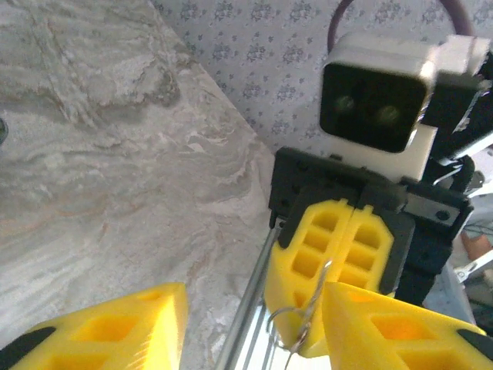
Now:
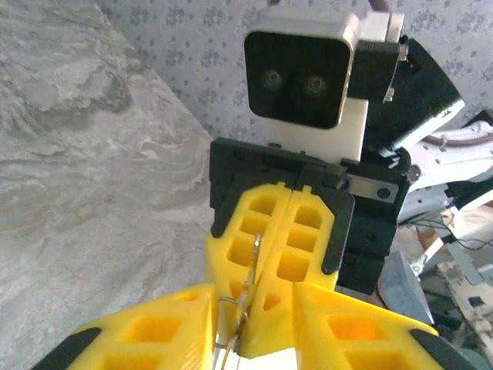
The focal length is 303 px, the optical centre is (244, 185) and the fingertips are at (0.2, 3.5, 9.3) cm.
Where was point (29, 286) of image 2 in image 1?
[91, 266]
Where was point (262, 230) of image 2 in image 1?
[325, 244]
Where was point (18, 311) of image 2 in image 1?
[83, 288]
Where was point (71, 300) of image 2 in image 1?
[125, 282]
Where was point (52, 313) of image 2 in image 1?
[110, 292]
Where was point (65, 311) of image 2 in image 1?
[121, 291]
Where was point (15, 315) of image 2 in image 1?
[80, 292]
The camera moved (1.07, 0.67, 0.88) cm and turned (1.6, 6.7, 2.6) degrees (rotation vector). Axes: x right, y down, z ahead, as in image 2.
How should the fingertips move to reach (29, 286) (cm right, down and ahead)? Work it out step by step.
In image 1: (91, 266)
Lens distortion: small, but there's too little parallax to triangulate reliably
Estimated depth ~ 26.8 cm
Right of the camera ~ -19.3 cm
Down from the camera ~ 9.1 cm
From the fingertips = (right, down, depth) - fingertips = (-19.3, 9.1, 26.8) - (0.2, 3.5, 9.3) = (-19.5, 5.6, 17.5) cm
Between the fingers? no
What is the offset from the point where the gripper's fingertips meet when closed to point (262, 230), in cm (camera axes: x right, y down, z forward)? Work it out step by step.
In image 1: (325, 244)
Lens distortion: small
Corrected for the turn = (325, 244) rotated by (-1.6, -6.7, -2.6) degrees = (291, 248)
Disparity in x = 291 - 262 = 29 px
Pixels from centre = 291 - 244 = 47 px
Depth = (focal length * move right - pixels from centre * move ahead) / disparity = (303 * 1.07 - 47 * 0.88) / 29 = (324.21 - 41.36) / 29 = 282.85 / 29 = 9.8 cm
Right of the camera = (x - centre x) * depth / focal length = (262 - 244) * 9.8 / 303 = 0.6 cm
Down from the camera = (y - centre y) * depth / focal length = (230 - 185) * 9.8 / 303 = 1.5 cm
From the fingertips = (right, down, depth) - fingertips = (0.6, 1.5, 9.8) - (0.2, 3.5, 9.3) = (0.4, -2.0, 0.5) cm
Between the fingers? maybe
